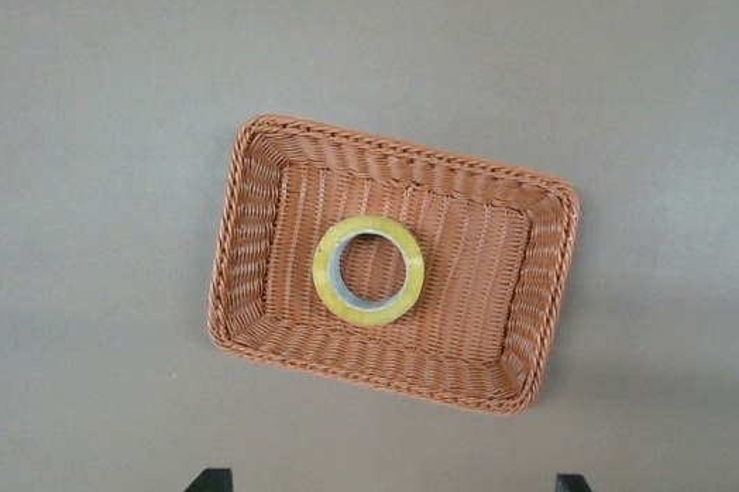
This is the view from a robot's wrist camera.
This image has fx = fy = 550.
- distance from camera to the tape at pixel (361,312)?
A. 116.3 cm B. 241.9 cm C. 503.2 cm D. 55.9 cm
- D
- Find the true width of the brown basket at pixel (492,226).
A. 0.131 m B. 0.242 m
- B
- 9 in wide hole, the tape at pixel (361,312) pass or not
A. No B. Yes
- B
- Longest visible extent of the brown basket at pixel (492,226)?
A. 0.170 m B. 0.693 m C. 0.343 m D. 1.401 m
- C
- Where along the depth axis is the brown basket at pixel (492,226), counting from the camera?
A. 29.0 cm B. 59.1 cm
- B
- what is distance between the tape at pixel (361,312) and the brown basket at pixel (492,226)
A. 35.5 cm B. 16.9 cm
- B
